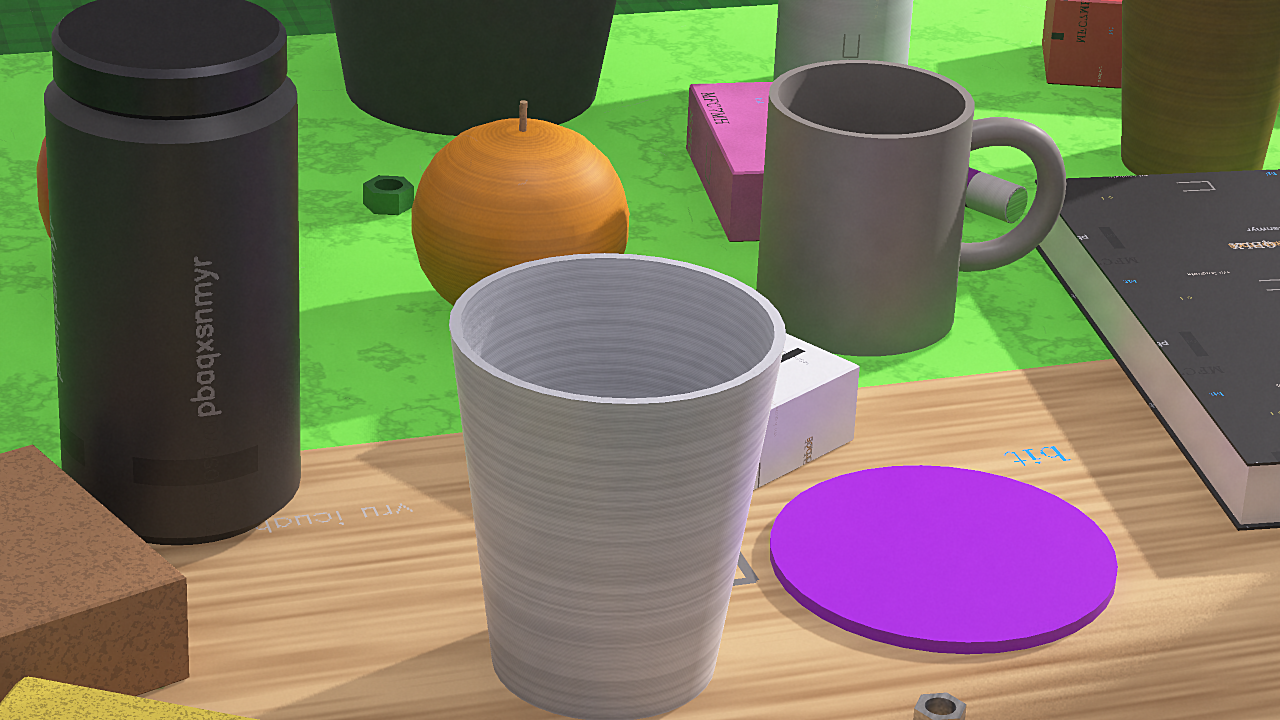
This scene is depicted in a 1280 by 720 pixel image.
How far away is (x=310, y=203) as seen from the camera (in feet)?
3.776

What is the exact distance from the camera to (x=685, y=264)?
871 millimetres

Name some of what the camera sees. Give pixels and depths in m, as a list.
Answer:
- nut (388, 195): 1.141 m
- jar (176, 263): 0.881 m

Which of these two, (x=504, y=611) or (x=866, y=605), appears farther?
(x=866, y=605)

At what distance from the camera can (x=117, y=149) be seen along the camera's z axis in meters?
0.867

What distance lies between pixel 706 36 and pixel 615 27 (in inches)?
1.52

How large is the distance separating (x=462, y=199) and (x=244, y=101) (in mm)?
168

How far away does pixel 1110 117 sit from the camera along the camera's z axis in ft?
4.121

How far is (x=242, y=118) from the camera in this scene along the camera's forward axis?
87.5 centimetres

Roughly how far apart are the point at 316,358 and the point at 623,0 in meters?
2.305

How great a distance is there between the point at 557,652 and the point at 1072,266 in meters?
0.333

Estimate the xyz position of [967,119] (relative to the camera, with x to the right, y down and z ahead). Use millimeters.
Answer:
(108, -79, 1040)

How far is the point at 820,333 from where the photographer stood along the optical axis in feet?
3.472

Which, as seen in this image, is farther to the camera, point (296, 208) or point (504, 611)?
point (296, 208)

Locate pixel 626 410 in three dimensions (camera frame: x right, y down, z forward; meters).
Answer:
(-0.003, 0.013, 0.798)

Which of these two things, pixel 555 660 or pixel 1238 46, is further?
pixel 1238 46

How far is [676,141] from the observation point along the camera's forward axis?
1.216 metres

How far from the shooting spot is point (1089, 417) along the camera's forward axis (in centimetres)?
102.6
